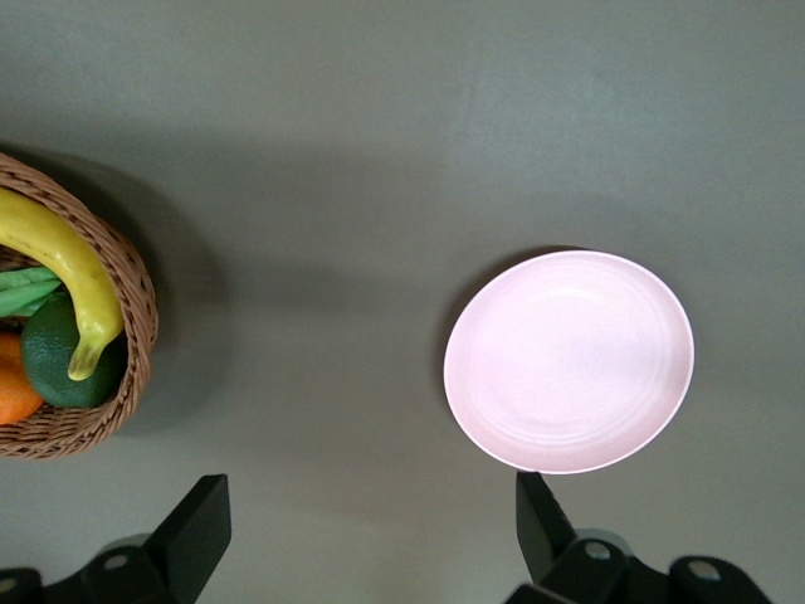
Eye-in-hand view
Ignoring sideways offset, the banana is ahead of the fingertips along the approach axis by 19.1 centimeters.
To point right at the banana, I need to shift 25.0 centimeters to the left and 8.9 centimeters up.
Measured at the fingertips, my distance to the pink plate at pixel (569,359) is 28.3 centimeters.
